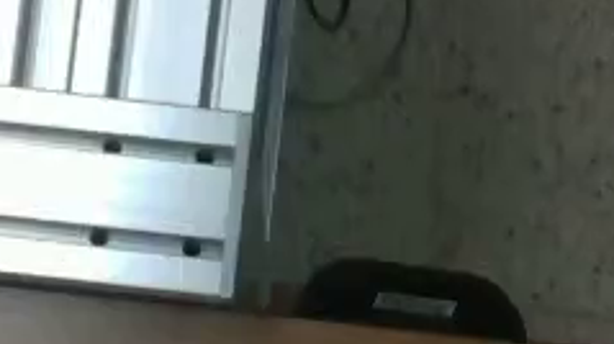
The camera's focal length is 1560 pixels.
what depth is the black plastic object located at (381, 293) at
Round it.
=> 85cm
